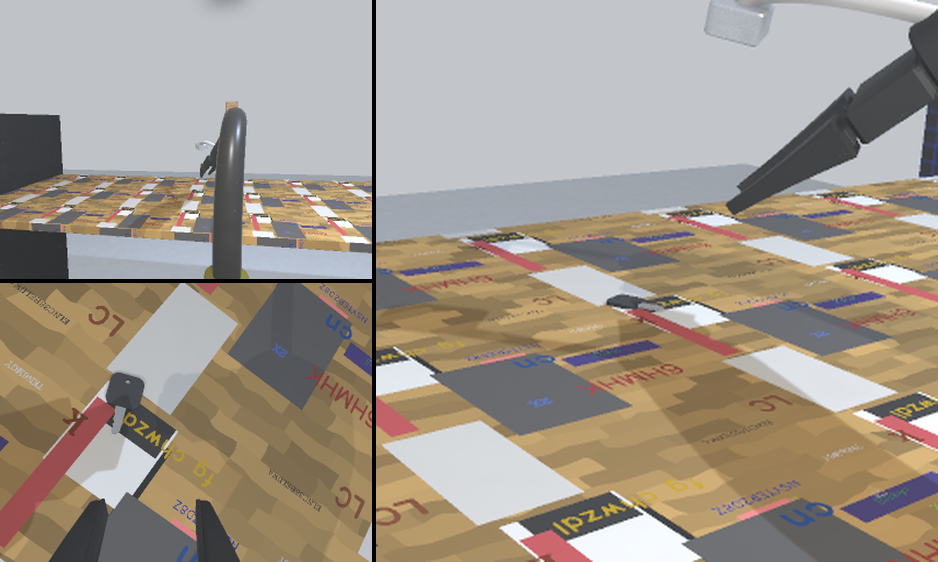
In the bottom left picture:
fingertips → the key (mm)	114
